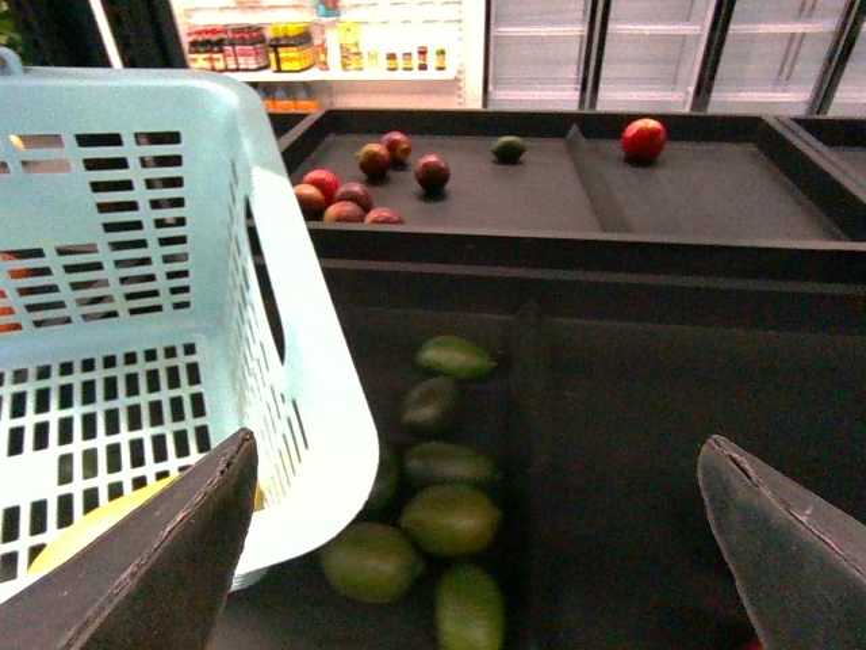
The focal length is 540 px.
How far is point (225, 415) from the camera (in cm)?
38.4
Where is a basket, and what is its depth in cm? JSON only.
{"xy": [164, 244], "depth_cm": 36.8}
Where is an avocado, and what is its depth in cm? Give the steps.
Position in the image: (449, 517)
Edge pixels: (399, 520), (501, 520)
Apparent size = 501 - 399 = 102 px
Real size ≈ 8.9 cm
Depth = focal length × real size / apparent size = 540 × 8.9 / 102 = 47.1 cm
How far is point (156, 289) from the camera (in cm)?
39.1
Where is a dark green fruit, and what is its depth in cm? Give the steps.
Position in the image: (510, 150)
Edge pixels: (491, 150), (525, 150)
Apparent size = 525 - 491 = 34 px
Real size ≈ 7.8 cm
Depth = focal length × real size / apparent size = 540 × 7.8 / 34 = 123.9 cm
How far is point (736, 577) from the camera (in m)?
0.090
